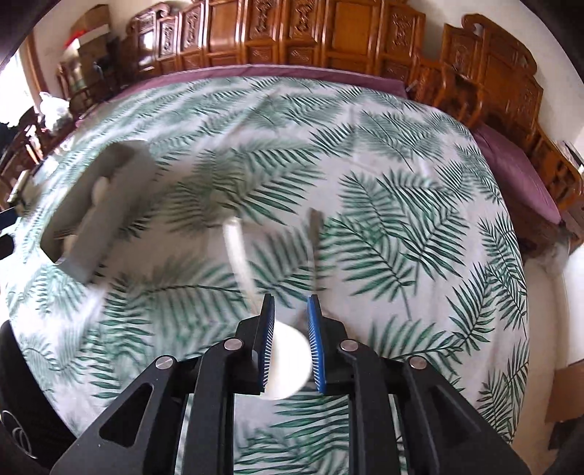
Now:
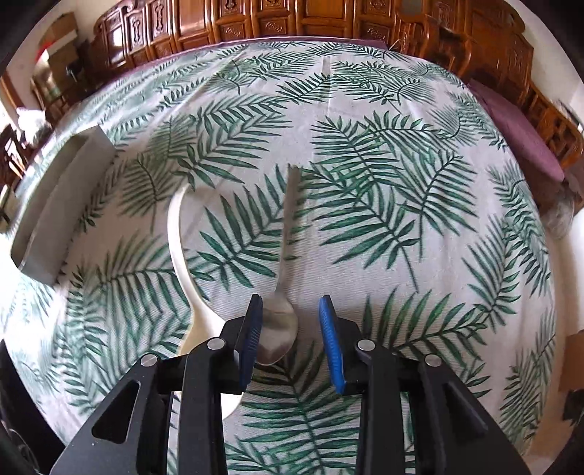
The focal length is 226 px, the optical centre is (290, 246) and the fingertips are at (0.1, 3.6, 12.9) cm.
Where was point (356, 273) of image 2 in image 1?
[367, 303]
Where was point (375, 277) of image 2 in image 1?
[380, 307]
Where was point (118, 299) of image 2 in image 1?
[167, 307]
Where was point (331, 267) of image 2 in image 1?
[349, 298]
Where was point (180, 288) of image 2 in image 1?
[232, 303]
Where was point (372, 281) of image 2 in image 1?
[378, 310]
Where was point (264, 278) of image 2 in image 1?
[300, 302]
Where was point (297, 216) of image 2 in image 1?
[326, 257]
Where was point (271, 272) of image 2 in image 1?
[305, 298]
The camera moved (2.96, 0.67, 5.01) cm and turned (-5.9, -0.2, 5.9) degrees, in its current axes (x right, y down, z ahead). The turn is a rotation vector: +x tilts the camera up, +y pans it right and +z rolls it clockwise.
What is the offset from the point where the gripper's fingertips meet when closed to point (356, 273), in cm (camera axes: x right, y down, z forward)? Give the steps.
Same point in image 1: (367, 303)
Lens distortion: too large to triangulate
Depth by eye ≈ 13.9 cm
Right of the camera = (x − centre x) × depth / focal length = (356 − 290) × 13.9 / 226 = 4.1 cm
Down from the camera = (y − centre y) × depth / focal length = (273 − 246) × 13.9 / 226 = 1.7 cm
From the fingertips = (right, down, depth) − fingertips = (4.1, 1.7, 13.9) − (0.1, 3.6, 12.9) = (4.0, -1.9, 1.0) cm
Would closing now pinch that exact spot? maybe
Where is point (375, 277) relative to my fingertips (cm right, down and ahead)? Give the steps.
Same point in image 1: (380, 307)
Lens distortion: small
Corrected for the turn = (380, 307) rotated by (5.9, 0.2, -5.9) degrees = (384, 273)
Disparity in x = 384 − 375 = 9 px, too small to triangulate
Depth by eye ≈ 13.7 cm
Right of the camera ≈ 5.5 cm
Down from the camera ≈ 2.0 cm
From the fingertips = (right, down, depth) − fingertips = (5.5, 2.0, 13.7) − (0.1, 3.6, 12.9) = (5.4, -1.6, 0.8) cm
Would closing now pinch that exact spot? no
